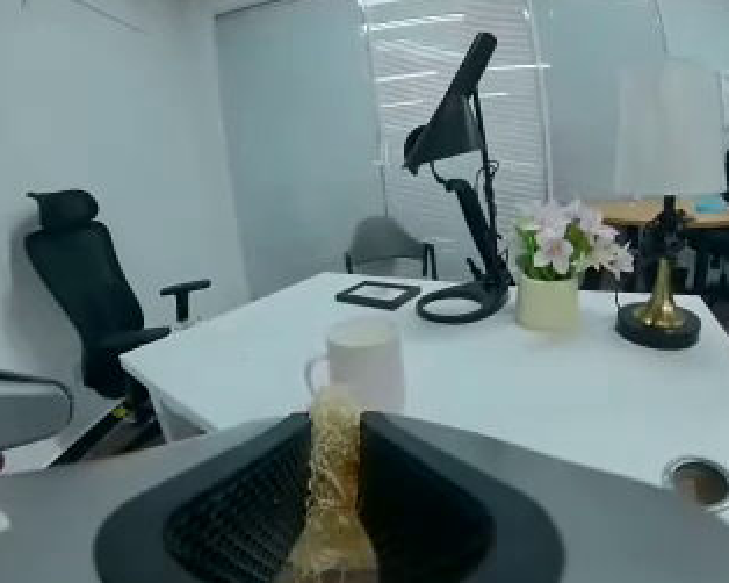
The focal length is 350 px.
The mug at x=361, y=356 or the sponge at x=335, y=491: which one is nearer the camera?
A: the mug
B: the sponge
=> B
Measure how far the mug at x=361, y=356 and the spot at pixel x=305, y=505 are from each other.
A: 3.7 inches
B: 6.0 inches
C: 15.7 inches
D: 9.7 inches
=> D
Is it the case that the spot at pixel x=256, y=286 lies farther from the camera than the spot at pixel x=653, y=156?
A: No
B: Yes
=> B
Which is farther from the spot the photo was taken from, the spot at pixel x=528, y=5 or the spot at pixel x=270, y=303?
A: the spot at pixel x=270, y=303
B: the spot at pixel x=528, y=5
=> B
If you measured straight from the sponge at x=335, y=491 to the spot at pixel x=528, y=5 with a ruler, what would you get?
A: 235.6 inches
B: 508.2 inches
C: 109.2 inches
D: 1096.4 inches
=> C
Please tell me the depth of the spot at pixel x=305, y=505 as seen from the camera.
A: 1.6 inches
B: 4.3 inches
C: 2.7 inches
=> B
Let me know the depth of the spot at pixel x=172, y=54.
A: 71.6 inches
B: 37.2 inches
C: 137.8 inches
D: 19.3 inches
=> A
